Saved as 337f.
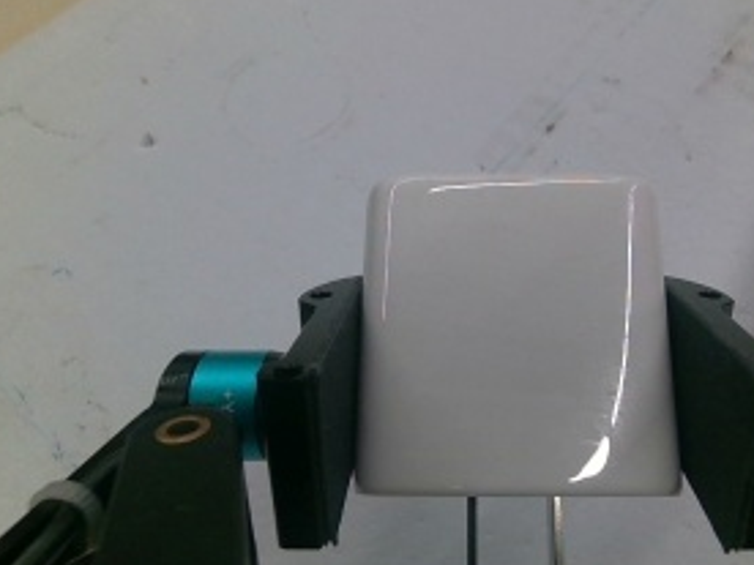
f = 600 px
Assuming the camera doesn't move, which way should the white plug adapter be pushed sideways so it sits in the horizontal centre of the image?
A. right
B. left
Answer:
B
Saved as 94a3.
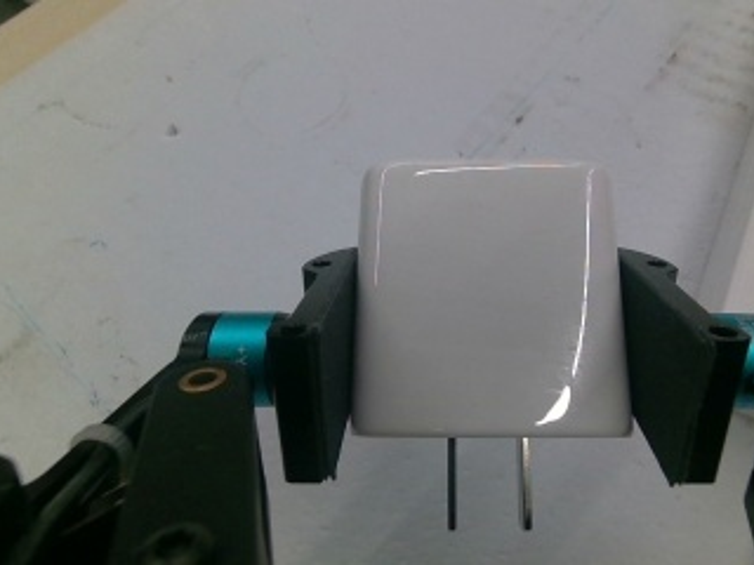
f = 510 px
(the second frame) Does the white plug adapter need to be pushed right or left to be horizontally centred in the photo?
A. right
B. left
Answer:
B
